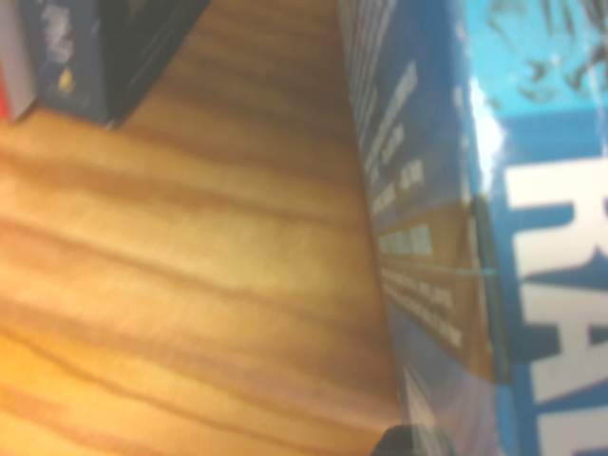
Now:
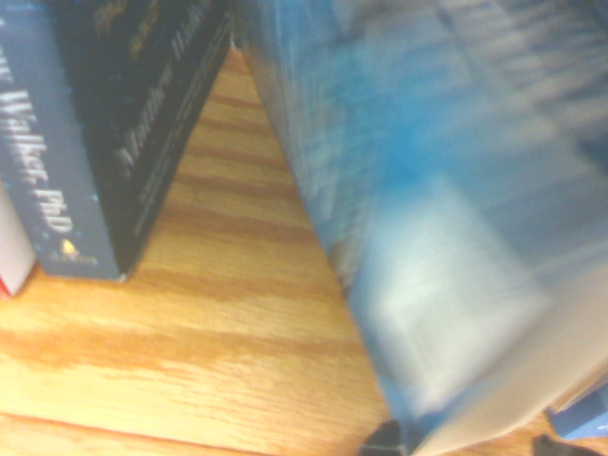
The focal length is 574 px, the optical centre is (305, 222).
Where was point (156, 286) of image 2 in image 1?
[151, 140]
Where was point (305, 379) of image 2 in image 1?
[279, 238]
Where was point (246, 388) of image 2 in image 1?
[225, 236]
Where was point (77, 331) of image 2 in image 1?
[74, 164]
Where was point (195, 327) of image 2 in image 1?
[183, 180]
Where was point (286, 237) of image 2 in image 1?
[277, 120]
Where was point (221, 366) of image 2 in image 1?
[204, 215]
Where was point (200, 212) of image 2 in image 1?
[200, 85]
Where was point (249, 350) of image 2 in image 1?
[231, 207]
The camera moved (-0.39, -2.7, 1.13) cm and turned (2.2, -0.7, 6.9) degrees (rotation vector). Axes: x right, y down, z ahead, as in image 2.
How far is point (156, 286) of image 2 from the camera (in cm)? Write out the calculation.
In image 1: (151, 140)
Lens distortion: small
Without the rotation = (151, 140) rotated by (-2.2, 0.7, -6.9) degrees = (152, 181)
Disparity in y = 181 - 286 = -105 px
Pixels from centre = 181 - 222 = -41 px
Depth = (focal length · move down - pixels from centre · move ahead) / disparity = (574 · (-2.7) - (-41) · 1.13) / (-105) = (-1549.8 - (-46.33)) / (-105) = -1503.47 / (-105) = 14.3 cm
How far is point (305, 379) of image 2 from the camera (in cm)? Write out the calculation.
In image 1: (279, 238)
Lens distortion: small
Without the rotation = (279, 238) rotated by (-2.2, 0.7, -6.9) degrees = (289, 263)
Disparity in y = 263 - 379 = -116 px
Pixels from centre = 263 - 222 = 41 px
Depth = (focal length · move down - pixels from centre · move ahead) / disparity = (574 · (-2.7) - 41 · 1.13) / (-116) = (-1549.8 - 46.33) / (-116) = -1596.13 / (-116) = 13.8 cm
